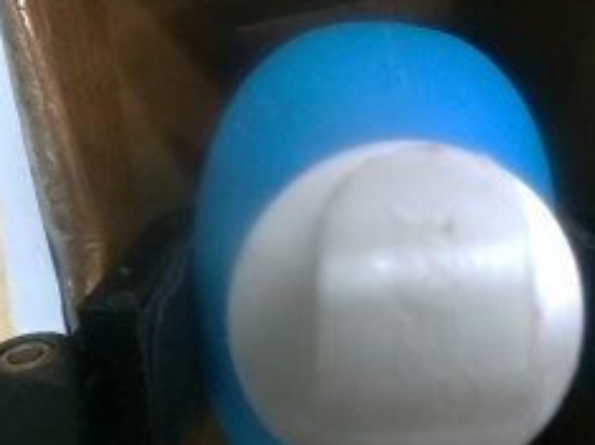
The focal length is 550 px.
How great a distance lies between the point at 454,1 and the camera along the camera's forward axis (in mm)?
207

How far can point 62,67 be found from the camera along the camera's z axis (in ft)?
0.279

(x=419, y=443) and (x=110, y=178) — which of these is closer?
(x=419, y=443)

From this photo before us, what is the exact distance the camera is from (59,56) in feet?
0.278

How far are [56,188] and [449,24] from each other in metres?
0.175

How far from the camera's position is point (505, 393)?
2.35 inches

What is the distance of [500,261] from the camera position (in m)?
0.060

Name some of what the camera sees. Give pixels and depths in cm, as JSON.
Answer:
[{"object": "box", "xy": [105, 155], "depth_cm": 9.7}]

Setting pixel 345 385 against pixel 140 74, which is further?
pixel 140 74

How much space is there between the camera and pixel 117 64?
4.14 inches

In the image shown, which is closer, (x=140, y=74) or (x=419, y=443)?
(x=419, y=443)

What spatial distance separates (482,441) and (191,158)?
9.7cm

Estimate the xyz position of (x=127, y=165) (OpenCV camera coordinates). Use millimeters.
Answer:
(-29, -10, 94)

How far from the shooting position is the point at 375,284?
0.198 ft

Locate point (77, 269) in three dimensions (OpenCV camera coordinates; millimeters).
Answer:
(-30, 6, 76)

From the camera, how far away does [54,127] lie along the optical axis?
0.083m

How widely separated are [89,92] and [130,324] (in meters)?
0.046
